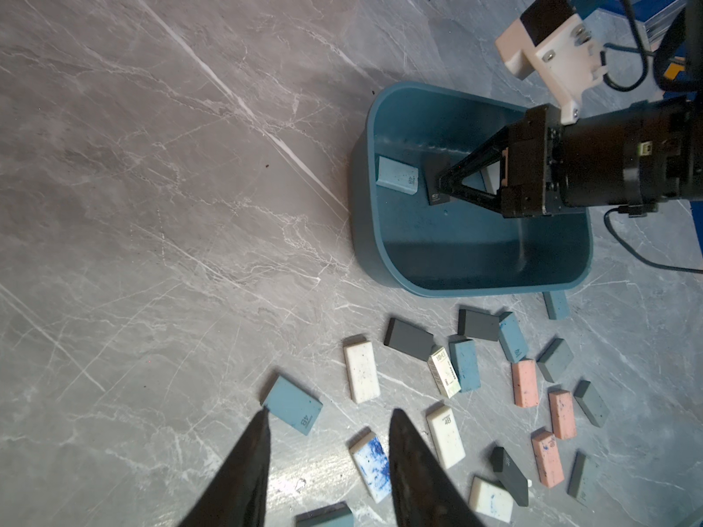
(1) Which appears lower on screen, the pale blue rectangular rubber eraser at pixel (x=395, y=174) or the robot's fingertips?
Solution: the robot's fingertips
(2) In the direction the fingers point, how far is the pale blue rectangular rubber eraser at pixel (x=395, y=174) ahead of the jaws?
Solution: ~22.8 centimetres
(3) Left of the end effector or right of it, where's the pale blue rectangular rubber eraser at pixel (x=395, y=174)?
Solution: right
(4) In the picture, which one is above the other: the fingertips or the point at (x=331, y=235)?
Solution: the point at (x=331, y=235)
